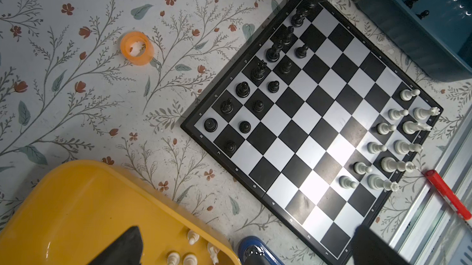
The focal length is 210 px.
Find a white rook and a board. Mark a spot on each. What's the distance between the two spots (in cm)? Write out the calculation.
White rook: pixel (421, 113), depth ≈ 31.7 cm
Board: pixel (304, 142), depth ≈ 30.2 cm
Difference across the image ≈ 18.1 cm
Depth difference = 31.7 − 30.2 = 1.5 cm
Straight-line distance = √(difference across the image² + depth difference²) = √(18.1² + 1.5²) = 18.2 cm
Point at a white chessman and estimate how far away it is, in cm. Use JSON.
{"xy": [406, 93], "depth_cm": 32.0}
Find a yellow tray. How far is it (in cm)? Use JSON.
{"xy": [88, 200], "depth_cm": 27.5}
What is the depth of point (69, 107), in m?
0.290
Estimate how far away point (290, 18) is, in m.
0.322
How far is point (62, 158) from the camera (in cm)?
28.2
